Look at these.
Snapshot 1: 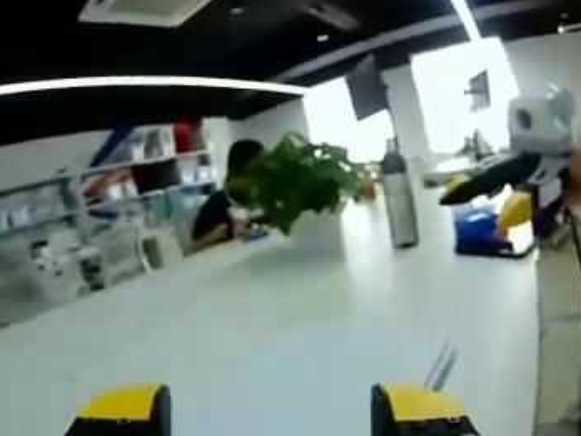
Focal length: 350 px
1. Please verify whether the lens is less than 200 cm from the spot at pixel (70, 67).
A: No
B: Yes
A: No
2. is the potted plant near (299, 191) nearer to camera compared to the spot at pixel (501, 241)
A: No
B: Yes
A: No
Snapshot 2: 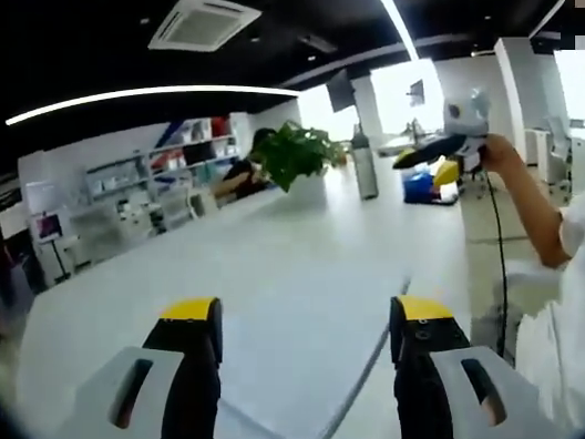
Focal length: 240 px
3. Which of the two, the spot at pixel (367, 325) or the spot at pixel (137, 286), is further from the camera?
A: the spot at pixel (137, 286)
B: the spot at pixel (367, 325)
A: the spot at pixel (137, 286)
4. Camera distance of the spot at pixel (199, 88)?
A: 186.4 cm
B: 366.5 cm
B: 366.5 cm
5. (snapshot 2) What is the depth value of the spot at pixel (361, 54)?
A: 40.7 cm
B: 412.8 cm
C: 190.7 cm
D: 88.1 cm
B: 412.8 cm
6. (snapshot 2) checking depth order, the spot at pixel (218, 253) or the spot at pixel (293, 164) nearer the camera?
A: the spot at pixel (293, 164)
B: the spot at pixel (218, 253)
B: the spot at pixel (218, 253)
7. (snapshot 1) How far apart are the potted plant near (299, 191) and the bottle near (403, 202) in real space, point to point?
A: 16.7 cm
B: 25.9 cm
B: 25.9 cm
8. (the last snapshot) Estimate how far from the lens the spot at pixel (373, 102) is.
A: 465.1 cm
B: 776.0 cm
A: 465.1 cm
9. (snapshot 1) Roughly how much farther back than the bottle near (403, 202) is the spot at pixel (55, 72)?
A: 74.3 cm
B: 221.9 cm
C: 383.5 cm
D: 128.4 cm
B: 221.9 cm
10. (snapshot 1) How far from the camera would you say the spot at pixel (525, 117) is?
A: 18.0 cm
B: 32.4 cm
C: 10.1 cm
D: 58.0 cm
B: 32.4 cm
